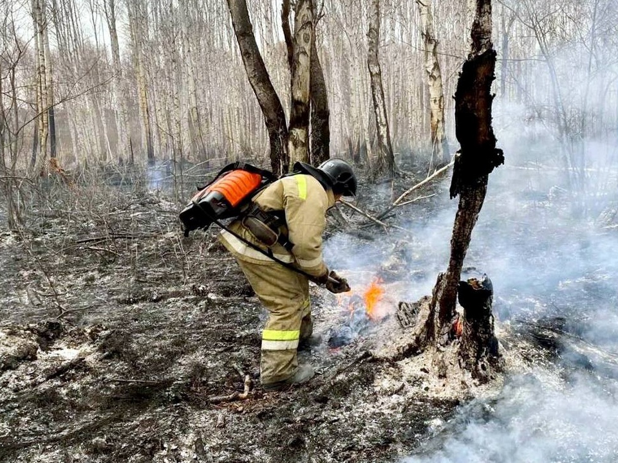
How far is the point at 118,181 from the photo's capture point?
14235 millimetres

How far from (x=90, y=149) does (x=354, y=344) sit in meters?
20.4

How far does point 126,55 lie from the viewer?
28.2 meters

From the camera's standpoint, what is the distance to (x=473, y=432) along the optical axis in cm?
260

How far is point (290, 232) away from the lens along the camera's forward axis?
127 inches

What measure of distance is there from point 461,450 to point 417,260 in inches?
144

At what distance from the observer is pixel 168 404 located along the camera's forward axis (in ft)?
10.5

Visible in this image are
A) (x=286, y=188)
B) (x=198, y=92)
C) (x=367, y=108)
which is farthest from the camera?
(x=198, y=92)

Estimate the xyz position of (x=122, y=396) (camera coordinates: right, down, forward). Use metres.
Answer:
(-1.29, 1.15, 3.31)

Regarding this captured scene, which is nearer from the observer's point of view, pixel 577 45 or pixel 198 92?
pixel 577 45

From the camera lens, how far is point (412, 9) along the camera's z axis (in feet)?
70.6

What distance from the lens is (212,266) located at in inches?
249

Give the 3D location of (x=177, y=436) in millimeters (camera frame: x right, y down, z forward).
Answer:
(-781, 1227, 2822)

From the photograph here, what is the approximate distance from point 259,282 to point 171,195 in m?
8.54

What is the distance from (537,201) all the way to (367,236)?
13.2 ft

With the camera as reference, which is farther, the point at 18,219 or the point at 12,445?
the point at 18,219

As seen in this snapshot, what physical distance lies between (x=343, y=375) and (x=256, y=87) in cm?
435

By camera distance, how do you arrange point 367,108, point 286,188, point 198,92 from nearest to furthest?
point 286,188 → point 367,108 → point 198,92

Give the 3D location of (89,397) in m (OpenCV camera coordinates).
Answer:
(-1.51, 1.14, 3.30)

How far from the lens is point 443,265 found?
18.8ft

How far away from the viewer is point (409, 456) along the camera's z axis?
8.16ft

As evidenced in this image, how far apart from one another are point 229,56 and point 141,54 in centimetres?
758
